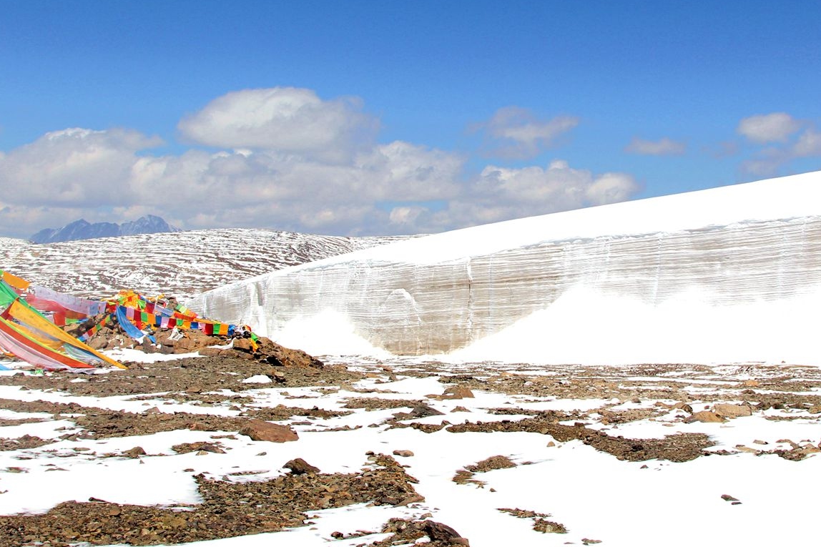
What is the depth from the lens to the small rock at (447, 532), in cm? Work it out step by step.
Opposite edges: (421, 528), (467, 540)
True size across the view: about 25.0 cm
Apparent size = sqrt((467 - 421)^2 + (540 - 528)^2) = 48 px
Focal length: about 870 px
Distance from the camera = focal length * true size / apparent size = 870 * 25.0 / 48 = 453.1 cm
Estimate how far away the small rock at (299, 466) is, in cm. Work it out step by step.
Opposite edges: (285, 468), (316, 467)
True size across the view: about 22.9 cm
Apparent size = sqrt((316 - 285)^2 + (468 - 467)^2) = 31 px
Distance from the camera = focal length * true size / apparent size = 870 * 22.9 / 31 = 642.7 cm
